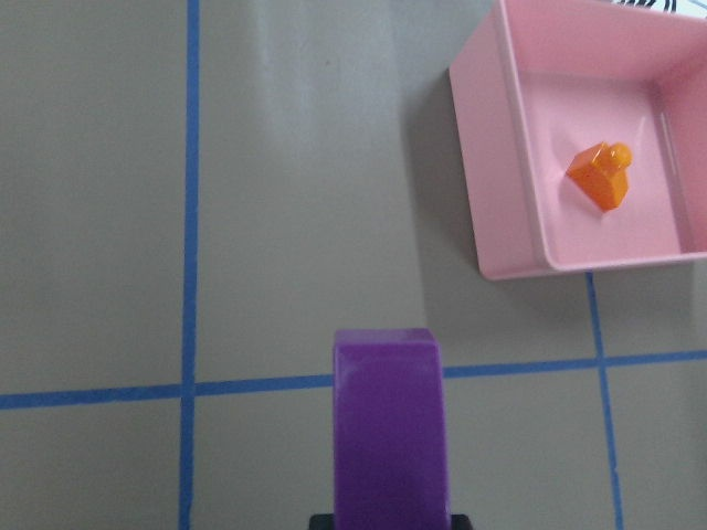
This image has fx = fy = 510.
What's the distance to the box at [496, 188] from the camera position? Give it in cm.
45.1 centimetres.

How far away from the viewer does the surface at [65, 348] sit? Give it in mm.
363 millimetres.

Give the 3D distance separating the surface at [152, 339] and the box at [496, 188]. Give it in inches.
12.2 inches.

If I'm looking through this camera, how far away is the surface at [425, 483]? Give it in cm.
13.6 centimetres.

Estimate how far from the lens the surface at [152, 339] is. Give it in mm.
384 millimetres.

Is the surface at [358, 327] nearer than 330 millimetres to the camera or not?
No.

